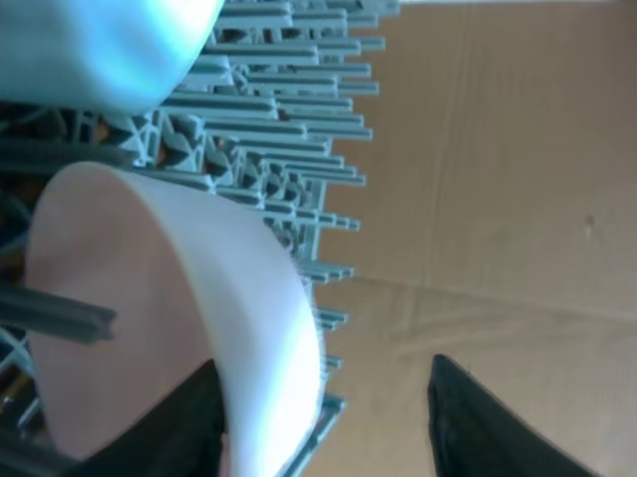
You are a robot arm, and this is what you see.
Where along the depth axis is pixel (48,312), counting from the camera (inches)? Approx. 5.5 in.
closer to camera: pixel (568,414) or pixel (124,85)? Pixel (124,85).
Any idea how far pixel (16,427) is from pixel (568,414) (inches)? Approx. 23.8 in.
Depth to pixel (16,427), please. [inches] Approx. 7.9 in.
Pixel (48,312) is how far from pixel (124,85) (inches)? Approx. 3.0 in.
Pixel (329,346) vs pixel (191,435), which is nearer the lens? Pixel (191,435).
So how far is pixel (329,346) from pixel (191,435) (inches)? Approx. 23.0 in.
